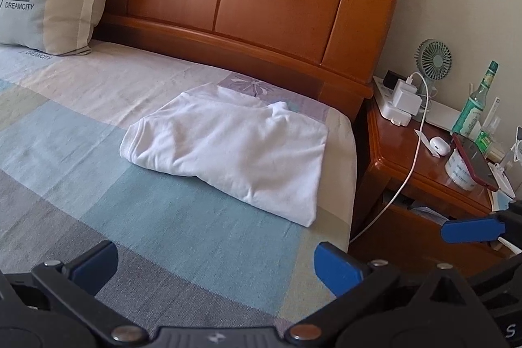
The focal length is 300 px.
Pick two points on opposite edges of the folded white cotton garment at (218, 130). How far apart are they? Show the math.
Real span ≈ 26.0 cm
Opposite edges: (158, 108), (321, 168)
Span in the image = sqrt((321 - 158)^2 + (168 - 108)^2) = 174 px
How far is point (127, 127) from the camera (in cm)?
45.4
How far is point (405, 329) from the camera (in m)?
0.055
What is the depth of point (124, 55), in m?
0.665
